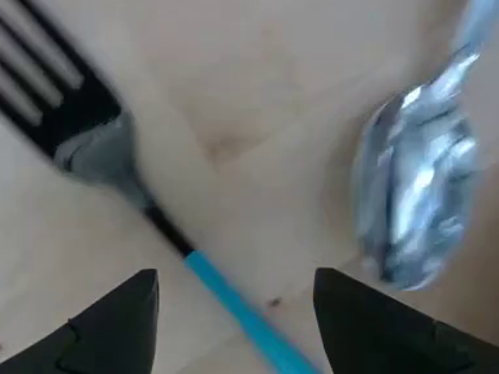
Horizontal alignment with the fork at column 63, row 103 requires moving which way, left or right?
left
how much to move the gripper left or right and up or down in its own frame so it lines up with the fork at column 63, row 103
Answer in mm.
46 to the left / 46 up
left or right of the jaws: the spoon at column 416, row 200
right
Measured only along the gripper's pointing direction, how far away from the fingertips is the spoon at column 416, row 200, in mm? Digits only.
12
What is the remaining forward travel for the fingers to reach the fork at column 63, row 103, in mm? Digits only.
16
